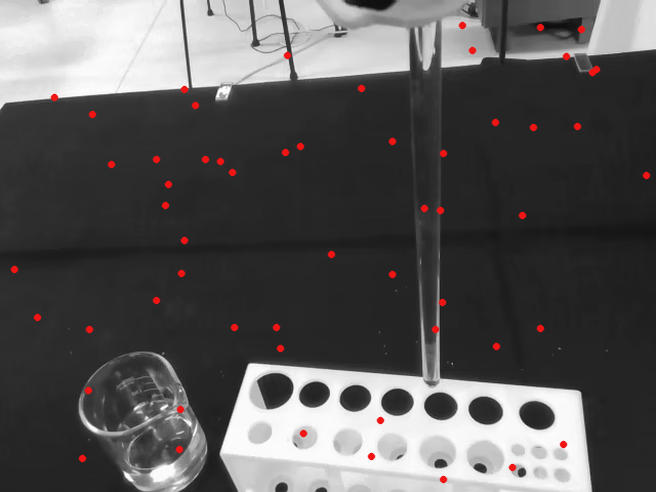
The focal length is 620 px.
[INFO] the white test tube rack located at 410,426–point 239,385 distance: 19.4 cm
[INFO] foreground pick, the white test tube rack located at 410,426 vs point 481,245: the white test tube rack located at 410,426
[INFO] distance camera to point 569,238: 64.1 cm
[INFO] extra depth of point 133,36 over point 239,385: 247.5 cm
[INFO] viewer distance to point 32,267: 69.0 cm
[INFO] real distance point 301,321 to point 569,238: 28.5 cm
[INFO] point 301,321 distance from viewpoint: 59.8 cm
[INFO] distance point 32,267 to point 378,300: 38.3 cm
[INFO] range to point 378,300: 60.7 cm
